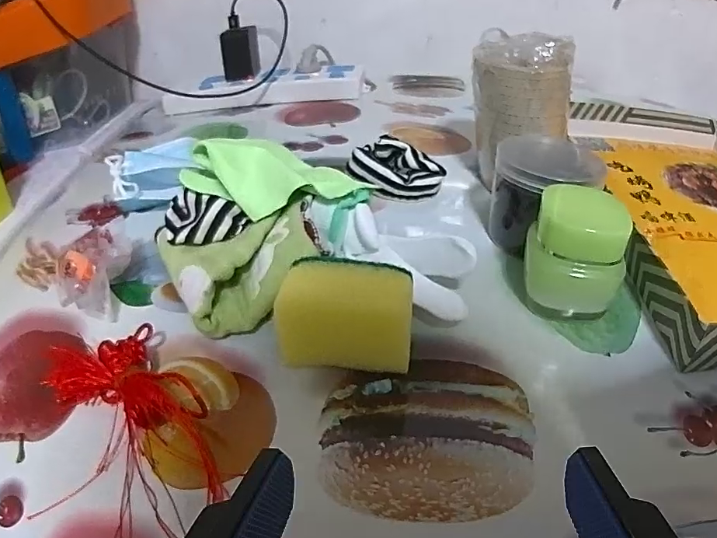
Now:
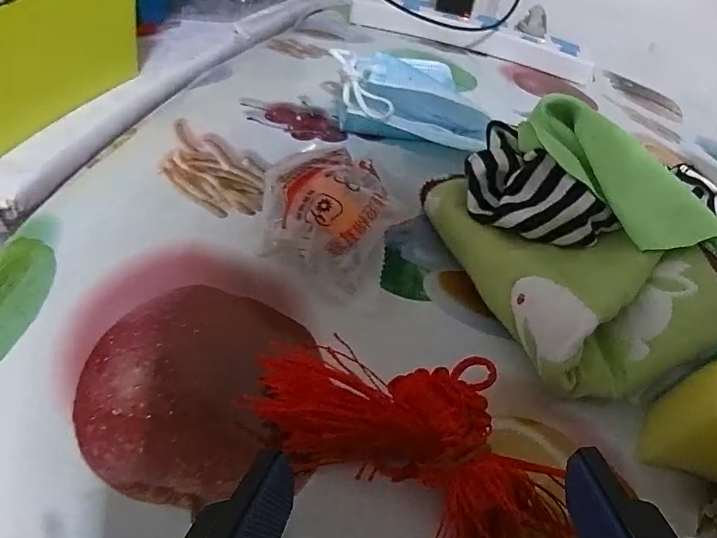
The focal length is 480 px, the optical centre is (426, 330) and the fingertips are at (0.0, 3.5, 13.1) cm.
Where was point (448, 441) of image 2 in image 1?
[118, 370]
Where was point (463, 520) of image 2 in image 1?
[137, 418]
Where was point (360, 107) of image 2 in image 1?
[121, 194]
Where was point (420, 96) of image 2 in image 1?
[160, 172]
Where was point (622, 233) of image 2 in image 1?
[248, 215]
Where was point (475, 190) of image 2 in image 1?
[169, 225]
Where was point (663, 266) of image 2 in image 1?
[274, 227]
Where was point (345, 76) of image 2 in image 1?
[112, 176]
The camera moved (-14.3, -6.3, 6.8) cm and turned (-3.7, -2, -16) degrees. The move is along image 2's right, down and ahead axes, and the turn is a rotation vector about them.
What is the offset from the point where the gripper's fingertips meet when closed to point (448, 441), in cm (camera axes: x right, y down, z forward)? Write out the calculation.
Match in image 1: (118, 370)
Lens distortion: too large to triangulate
Estimated depth ≈ 12.9 cm
Right of the camera = (x - centre x) × depth / focal length = (448 - 426) × 12.9 / 480 = 0.6 cm
Down from the camera = (y - centre y) × depth / focal length = (441 - 330) × 12.9 / 480 = 3.0 cm
Offset = (right, down, depth) - fingertips = (0.6, 3.0, 12.9) - (0.0, 3.5, 13.1) = (0.6, -0.5, -0.2) cm
Would closing now pinch that exact spot? yes
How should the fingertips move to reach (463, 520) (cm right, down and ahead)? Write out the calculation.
Match in image 1: (137, 418)
Lens distortion: too large to triangulate
Estimated depth ≈ 13.1 cm
Right of the camera ≈ 1.1 cm
Down from the camera ≈ 5.5 cm
Offset = (right, down, depth) - fingertips = (1.1, 5.5, 13.1) - (0.0, 3.5, 13.1) = (1.1, 2.0, 0.0) cm
Would closing now pinch that exact spot? no
